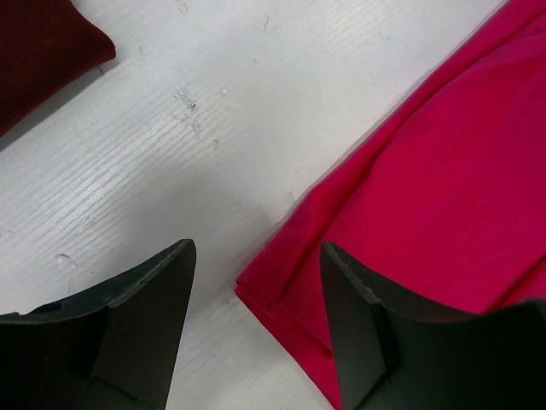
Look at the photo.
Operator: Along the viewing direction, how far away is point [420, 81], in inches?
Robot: 8.0
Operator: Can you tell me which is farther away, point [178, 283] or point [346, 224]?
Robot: point [346, 224]
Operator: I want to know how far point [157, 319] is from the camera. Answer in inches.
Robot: 4.1
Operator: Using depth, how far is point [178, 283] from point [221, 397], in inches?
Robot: 3.9
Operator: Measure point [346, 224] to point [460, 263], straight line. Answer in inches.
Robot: 3.9
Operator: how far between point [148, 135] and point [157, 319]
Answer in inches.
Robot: 3.8
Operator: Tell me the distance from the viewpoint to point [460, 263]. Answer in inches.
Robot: 8.8
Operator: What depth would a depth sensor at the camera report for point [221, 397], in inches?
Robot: 7.4
